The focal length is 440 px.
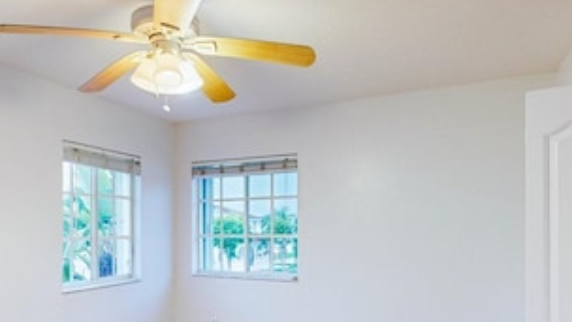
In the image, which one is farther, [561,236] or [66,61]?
[66,61]

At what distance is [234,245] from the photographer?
4.03m

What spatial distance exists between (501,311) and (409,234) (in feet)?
2.63

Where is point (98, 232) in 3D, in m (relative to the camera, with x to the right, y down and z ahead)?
(-1.53, 0.59, 3.38)

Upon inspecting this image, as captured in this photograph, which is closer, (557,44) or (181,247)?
(557,44)

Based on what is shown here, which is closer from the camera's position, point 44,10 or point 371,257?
point 44,10

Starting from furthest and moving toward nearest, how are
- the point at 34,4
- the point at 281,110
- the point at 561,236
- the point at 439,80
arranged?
the point at 281,110
the point at 439,80
the point at 34,4
the point at 561,236

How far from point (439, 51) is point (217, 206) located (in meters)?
2.37

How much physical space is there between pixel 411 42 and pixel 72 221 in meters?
2.59

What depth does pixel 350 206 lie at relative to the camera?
355cm

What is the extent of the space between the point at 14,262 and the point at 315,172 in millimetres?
2313

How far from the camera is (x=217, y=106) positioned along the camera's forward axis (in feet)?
12.1

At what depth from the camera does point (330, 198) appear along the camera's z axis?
3.62m

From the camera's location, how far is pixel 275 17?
219 cm

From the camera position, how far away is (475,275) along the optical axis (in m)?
3.12

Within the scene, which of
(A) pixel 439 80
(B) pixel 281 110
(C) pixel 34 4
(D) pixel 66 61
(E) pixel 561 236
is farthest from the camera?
(B) pixel 281 110

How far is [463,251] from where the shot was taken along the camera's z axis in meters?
3.17

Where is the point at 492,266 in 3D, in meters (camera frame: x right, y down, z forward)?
(1.41, 0.76, 3.09)

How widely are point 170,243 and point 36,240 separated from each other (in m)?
1.45

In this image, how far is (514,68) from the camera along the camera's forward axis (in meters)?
3.03

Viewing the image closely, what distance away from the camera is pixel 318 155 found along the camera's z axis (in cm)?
369

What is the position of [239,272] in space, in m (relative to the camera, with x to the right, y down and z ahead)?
(-0.45, 1.05, 3.94)

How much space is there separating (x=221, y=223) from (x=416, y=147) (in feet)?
6.15
